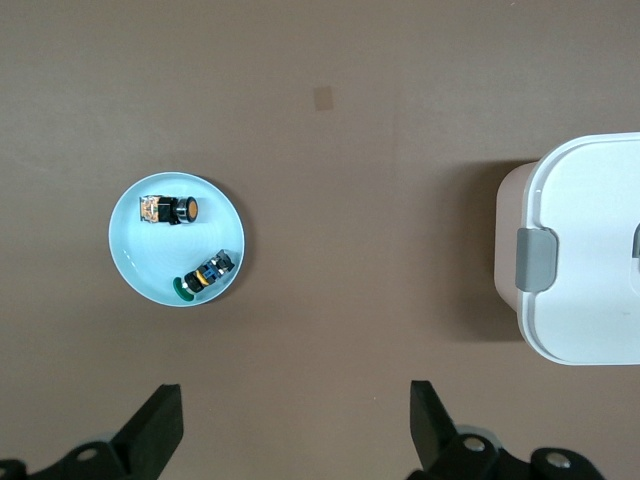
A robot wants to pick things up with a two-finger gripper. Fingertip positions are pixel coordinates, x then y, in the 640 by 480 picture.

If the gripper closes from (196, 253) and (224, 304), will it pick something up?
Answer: Yes

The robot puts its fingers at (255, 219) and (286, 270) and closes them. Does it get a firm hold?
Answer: No

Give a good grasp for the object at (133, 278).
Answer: [[189, 263], [209, 306]]

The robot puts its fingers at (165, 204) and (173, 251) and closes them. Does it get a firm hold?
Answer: No

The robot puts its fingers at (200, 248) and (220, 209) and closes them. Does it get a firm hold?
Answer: No

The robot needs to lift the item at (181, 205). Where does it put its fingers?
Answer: [[171, 188], [172, 231]]

